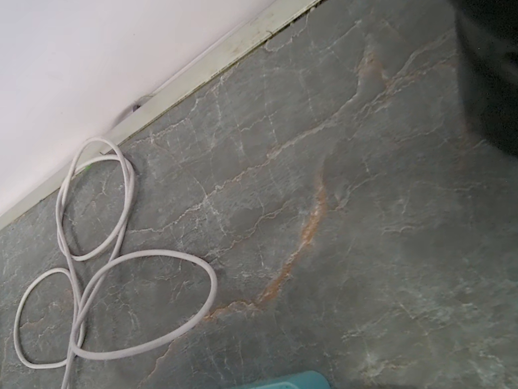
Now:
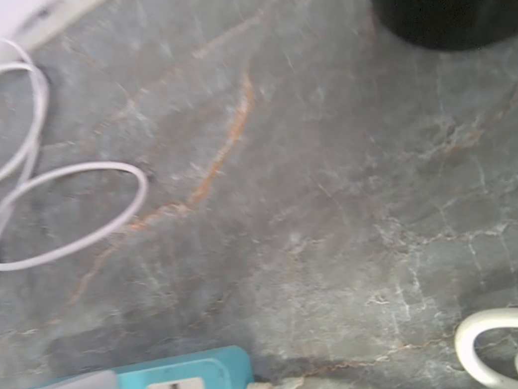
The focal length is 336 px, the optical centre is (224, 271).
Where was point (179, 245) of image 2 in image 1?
[247, 344]
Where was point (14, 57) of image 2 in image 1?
[108, 150]
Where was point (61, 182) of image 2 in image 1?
[142, 264]
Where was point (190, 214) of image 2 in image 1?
[258, 314]
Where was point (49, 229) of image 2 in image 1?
[129, 308]
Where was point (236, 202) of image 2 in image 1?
[306, 309]
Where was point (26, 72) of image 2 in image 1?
[118, 163]
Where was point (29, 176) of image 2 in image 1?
[115, 255]
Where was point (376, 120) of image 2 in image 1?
[471, 240]
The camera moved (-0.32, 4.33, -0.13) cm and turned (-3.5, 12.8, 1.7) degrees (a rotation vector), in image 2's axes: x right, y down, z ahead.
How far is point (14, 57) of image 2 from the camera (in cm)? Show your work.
In image 1: (108, 150)
Lens distortion: small, but non-square pixels can throw off triangulation
Depth ~ 26.8 cm
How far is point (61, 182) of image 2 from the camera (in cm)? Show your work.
In image 1: (142, 264)
Lens distortion: small, but non-square pixels can throw off triangulation
Depth ~ 24.4 cm
